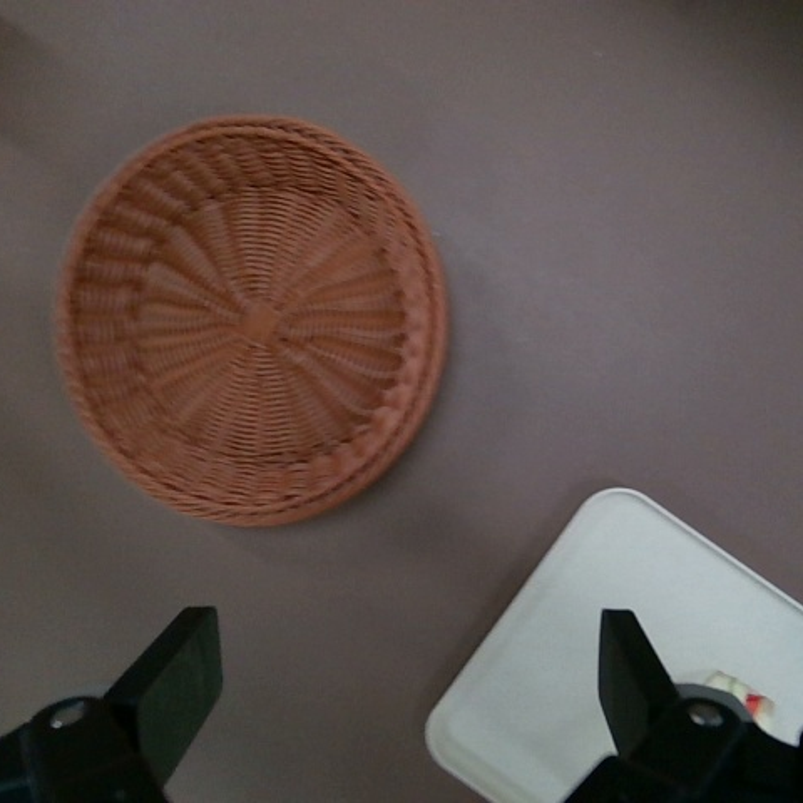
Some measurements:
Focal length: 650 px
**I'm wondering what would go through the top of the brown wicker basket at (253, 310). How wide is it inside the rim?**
27.3cm

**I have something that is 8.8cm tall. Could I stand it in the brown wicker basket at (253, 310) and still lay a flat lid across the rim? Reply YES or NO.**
NO

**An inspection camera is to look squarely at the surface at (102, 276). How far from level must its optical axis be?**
34 deg

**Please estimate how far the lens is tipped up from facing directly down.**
10 deg

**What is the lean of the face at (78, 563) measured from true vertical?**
90 deg

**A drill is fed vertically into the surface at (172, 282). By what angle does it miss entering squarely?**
0 deg

